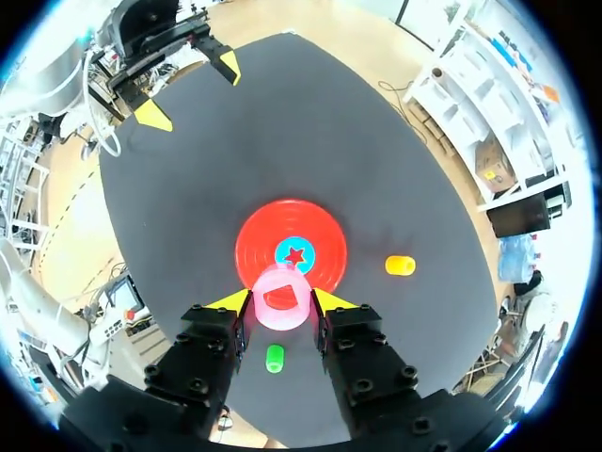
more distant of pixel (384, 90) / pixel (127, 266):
Pixel (384, 90)
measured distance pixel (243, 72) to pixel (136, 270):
49.1cm
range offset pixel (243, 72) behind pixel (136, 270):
6.6cm
